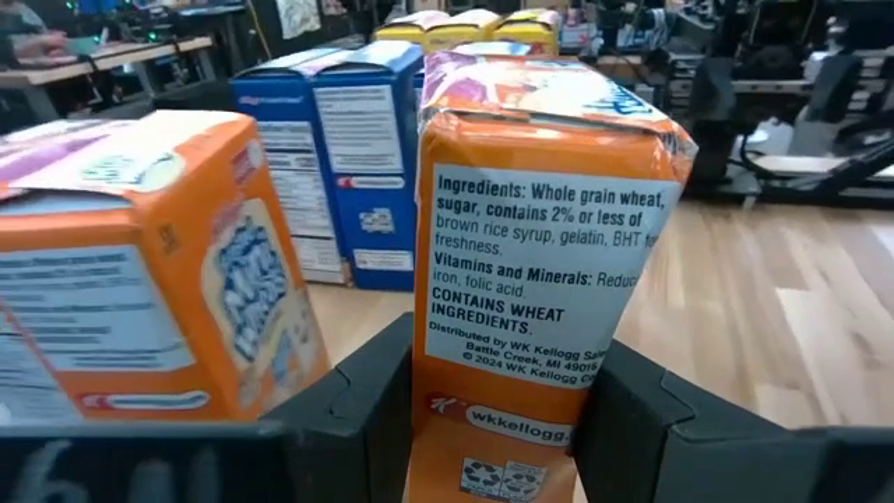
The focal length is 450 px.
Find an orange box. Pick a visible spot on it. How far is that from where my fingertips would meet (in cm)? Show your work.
Where the fingertips would meet: at (491, 334), depth ≈ 11.0 cm
Orange box: at (538, 266), depth ≈ 6.7 cm
Ahead = object depth - fingertip depth = 6.7 - 11.0 = -4.3 cm
Right of the fingertips ≈ 0.3 cm
Down from the fingertips ≈ -1.7 cm
Straight-line distance = sqrt(ahead^2 + right^2 + down^2) = sqrt((-4.3)^2 + 0.3^2 + (-1.7)^2) = 4.6 cm
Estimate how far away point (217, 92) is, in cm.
314.6
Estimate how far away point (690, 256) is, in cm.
52.8
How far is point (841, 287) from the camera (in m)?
0.459
